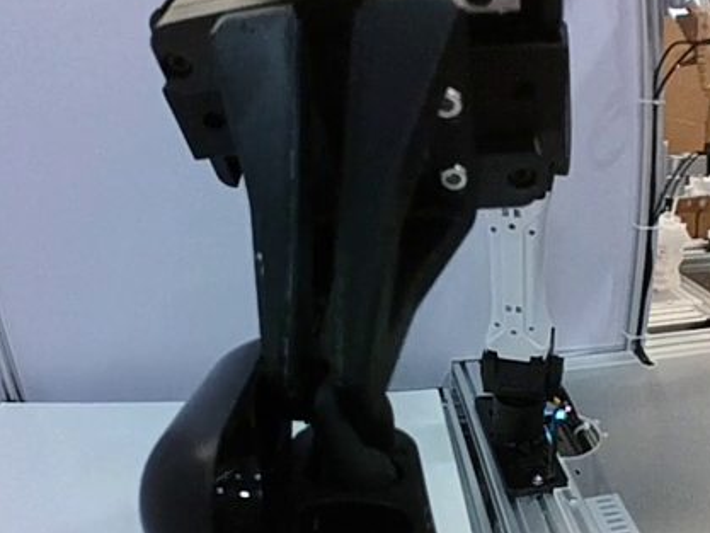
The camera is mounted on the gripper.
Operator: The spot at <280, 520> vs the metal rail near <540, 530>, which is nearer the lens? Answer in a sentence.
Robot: Of the spot at <280, 520> and the metal rail near <540, 530>, the shallower in depth is the spot at <280, 520>.
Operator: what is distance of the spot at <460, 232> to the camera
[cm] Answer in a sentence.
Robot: Measured from the camera, the spot at <460, 232> is 14.0 cm away.
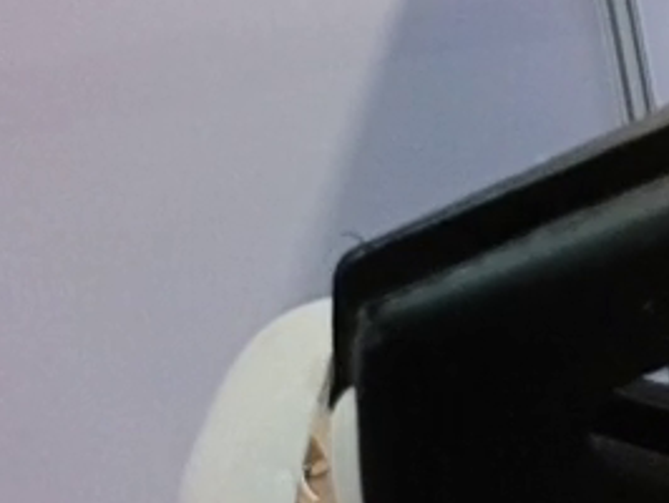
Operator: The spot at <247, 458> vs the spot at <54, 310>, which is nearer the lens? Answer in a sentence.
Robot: Of the spot at <247, 458> and the spot at <54, 310>, the shallower in depth is the spot at <247, 458>.
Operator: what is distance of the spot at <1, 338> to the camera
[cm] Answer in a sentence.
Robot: Measured from the camera, the spot at <1, 338> is 49.6 cm away.
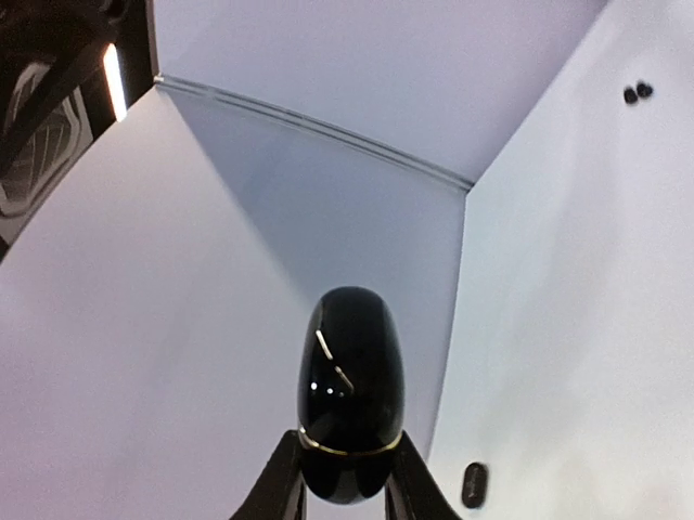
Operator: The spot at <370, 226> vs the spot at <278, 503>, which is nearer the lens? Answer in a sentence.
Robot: Of the spot at <370, 226> and the spot at <278, 503>, the shallower in depth is the spot at <278, 503>.
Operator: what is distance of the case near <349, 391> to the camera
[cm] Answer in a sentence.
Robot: Measured from the camera, the case near <349, 391> is 7.2 cm away.
